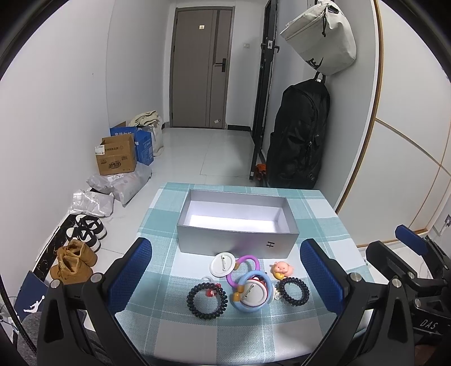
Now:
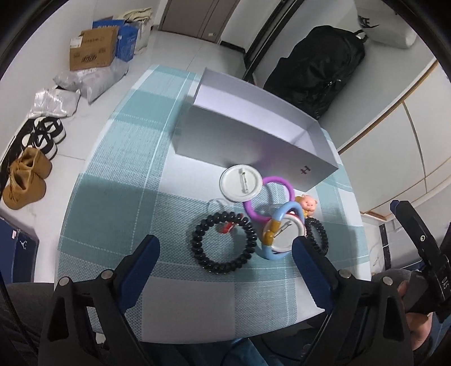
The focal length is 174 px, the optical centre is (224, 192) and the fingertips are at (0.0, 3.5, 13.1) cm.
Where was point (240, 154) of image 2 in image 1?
[221, 246]
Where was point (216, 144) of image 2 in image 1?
[202, 243]
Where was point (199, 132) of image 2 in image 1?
[189, 238]
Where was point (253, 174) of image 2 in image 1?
[230, 257]
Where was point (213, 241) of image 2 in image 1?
[203, 301]
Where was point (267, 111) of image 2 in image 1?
[246, 205]
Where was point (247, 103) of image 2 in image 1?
[229, 204]
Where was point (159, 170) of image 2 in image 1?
[170, 263]
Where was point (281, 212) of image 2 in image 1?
[243, 279]
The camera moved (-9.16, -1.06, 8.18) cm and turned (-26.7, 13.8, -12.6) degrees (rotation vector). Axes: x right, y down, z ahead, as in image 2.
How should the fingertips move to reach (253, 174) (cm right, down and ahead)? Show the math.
Same point in image 1: (230, 257)
Lens distortion: small
Corrected for the turn = (230, 257) rotated by (26.7, -13.8, 12.6) degrees = (183, 169)
Parallax in x = 183 - 253 = -70 px
Pixels from centre = 183 - 224 = -41 px
Depth = (focal length × move right - pixels from centre × move ahead) / parallax = (174 × (-9.16) - (-41) × 8.18) / (-70) = (-1593.84 - (-335.38)) / (-70) = -1258.46 / (-70) = 18.0 cm
Right of the camera = (x - centre x) × depth / focal length = (253 - 224) × 18.0 / 174 = 3.0 cm
Down from the camera = (y - centre y) × depth / focal length = (174 - 192) × 18.0 / 174 = -1.9 cm
From the fingertips = (right, down, depth) - fingertips = (3.0, -1.9, 18.0) - (0.0, 3.5, 13.1) = (3.0, -5.4, 4.9) cm
Is that point where the fingertips would close? no
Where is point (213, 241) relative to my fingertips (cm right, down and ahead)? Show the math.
Same point in image 1: (203, 301)
Lens distortion: too large to triangulate
Depth ≈ 14.4 cm
Right of the camera ≈ -1.0 cm
Down from the camera ≈ 4.2 cm
From the fingertips = (right, down, depth) - fingertips = (-1.0, 4.2, 14.4) - (0.0, 3.5, 13.1) = (-1.0, 0.7, 1.3) cm
Is that point where the fingertips would close? maybe
